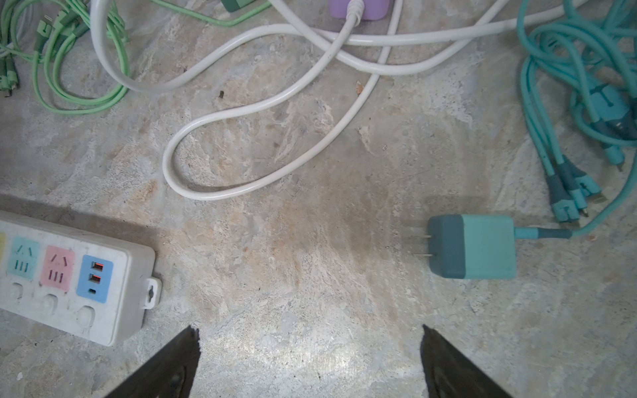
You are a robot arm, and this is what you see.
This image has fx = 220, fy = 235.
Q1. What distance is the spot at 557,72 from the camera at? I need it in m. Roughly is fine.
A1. around 0.16 metres

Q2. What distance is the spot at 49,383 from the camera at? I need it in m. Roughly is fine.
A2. around 0.23 metres

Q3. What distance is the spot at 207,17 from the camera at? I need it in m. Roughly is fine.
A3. around 0.23 metres

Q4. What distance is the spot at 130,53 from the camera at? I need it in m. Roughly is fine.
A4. around 0.24 metres

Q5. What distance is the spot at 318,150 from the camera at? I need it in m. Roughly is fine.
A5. around 0.19 metres

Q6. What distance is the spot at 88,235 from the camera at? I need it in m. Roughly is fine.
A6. around 0.22 metres

